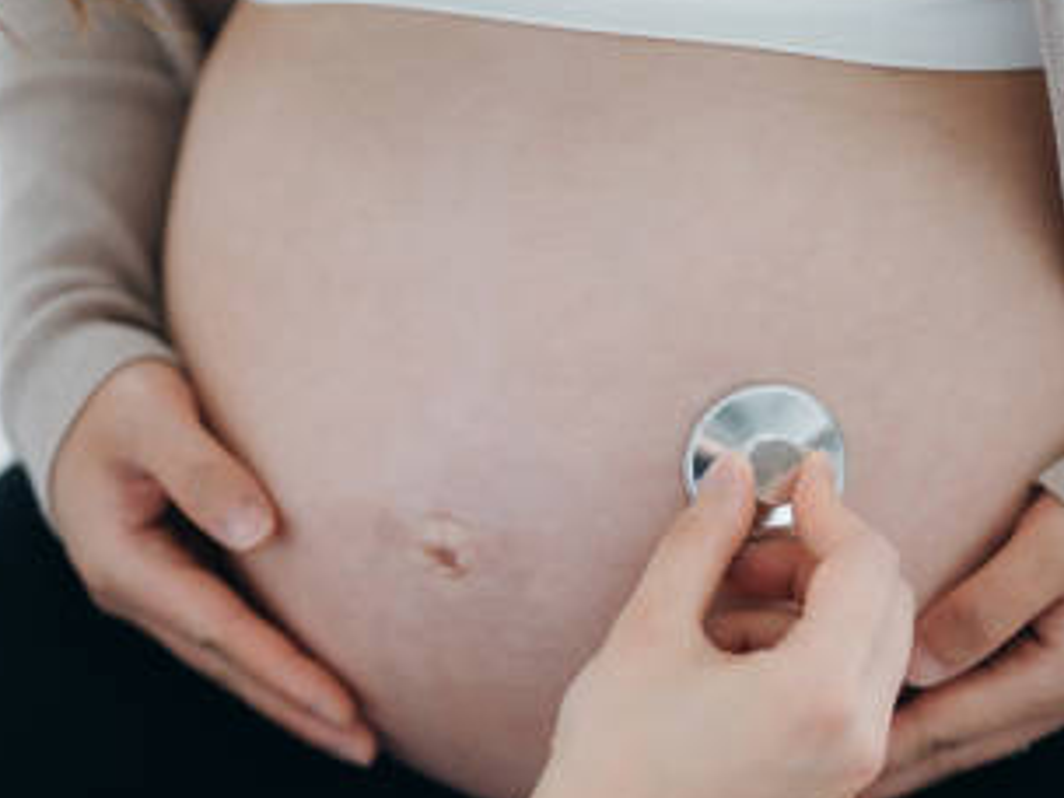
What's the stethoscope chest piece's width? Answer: 45 millimeters
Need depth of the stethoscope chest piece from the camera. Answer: 564 millimeters
